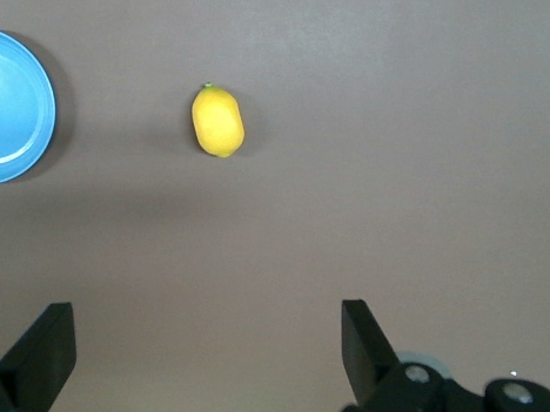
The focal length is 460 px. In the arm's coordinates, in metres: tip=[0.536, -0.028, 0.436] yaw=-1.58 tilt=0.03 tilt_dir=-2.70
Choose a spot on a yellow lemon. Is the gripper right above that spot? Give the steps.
Yellow lemon: at (219, 128)
Where the gripper would land: (222, 145)
Gap right in the image ≈ -0.003 m
Gap up in the image ≈ 0.021 m
Image right, in the arm's axes = (cos(yaw), sin(yaw)) = (cos(-1.58), sin(-1.58)) = (-0.009, -1.000)
Image up, in the arm's axes = (-sin(yaw), cos(yaw)) = (1.000, -0.009)
Move = gap right × image right + gap up × image up = -0.003 × (-0.009, -1.000) + 0.021 × (1.000, -0.009) = (0.021, 0.003) m
New position = tip + move = (0.536, -0.028) + (0.021, 0.003) = (0.557, -0.025) m
Distance to move = √(0.021² + 0.003²) = 0.021 m
Lined up (within 0.02 m)? 0.021 ≥ 0.02, so no
